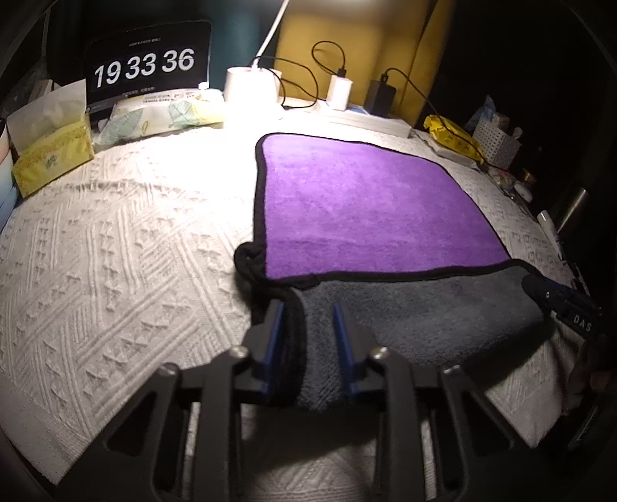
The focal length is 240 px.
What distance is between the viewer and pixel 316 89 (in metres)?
0.34

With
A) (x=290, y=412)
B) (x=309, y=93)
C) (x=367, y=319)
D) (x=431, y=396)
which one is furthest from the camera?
(x=309, y=93)

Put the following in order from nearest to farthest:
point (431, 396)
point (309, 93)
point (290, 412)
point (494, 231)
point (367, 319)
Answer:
point (431, 396) < point (290, 412) < point (367, 319) < point (494, 231) < point (309, 93)

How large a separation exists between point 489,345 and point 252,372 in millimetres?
147

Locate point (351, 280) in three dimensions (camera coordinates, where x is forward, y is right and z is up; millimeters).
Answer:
(145, 28, -18)

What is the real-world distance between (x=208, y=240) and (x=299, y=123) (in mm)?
262

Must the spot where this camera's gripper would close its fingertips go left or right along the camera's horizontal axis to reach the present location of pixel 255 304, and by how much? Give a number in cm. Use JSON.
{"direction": "left", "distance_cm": 2.9}

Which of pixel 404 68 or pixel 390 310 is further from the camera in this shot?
pixel 404 68

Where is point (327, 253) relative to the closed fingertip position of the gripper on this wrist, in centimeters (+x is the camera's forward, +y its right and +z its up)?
(2.8, 1.4, 3.3)

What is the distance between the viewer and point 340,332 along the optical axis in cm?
9.5

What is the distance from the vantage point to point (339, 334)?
3.77 inches

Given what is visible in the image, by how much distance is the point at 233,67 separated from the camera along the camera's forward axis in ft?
1.01

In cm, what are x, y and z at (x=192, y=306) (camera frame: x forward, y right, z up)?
(12.2, -6.6, -3.2)

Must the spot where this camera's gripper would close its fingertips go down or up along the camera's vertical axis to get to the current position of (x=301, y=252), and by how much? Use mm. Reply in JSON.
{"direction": "up", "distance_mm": 34}

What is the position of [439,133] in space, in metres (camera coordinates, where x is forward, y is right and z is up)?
(0.346, 0.242, 0.218)

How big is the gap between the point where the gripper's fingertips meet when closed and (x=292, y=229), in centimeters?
6.5

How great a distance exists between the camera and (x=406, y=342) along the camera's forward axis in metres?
0.12

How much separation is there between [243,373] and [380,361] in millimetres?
46

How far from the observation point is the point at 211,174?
201 mm

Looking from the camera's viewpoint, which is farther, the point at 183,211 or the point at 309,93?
the point at 309,93

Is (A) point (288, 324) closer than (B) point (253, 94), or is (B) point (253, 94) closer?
(A) point (288, 324)

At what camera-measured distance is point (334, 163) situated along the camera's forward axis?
0.25 m

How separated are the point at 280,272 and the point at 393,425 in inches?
4.25

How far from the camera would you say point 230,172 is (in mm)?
208

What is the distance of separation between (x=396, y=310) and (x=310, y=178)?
143mm

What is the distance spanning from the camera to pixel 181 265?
137mm

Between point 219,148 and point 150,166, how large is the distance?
0.08 metres
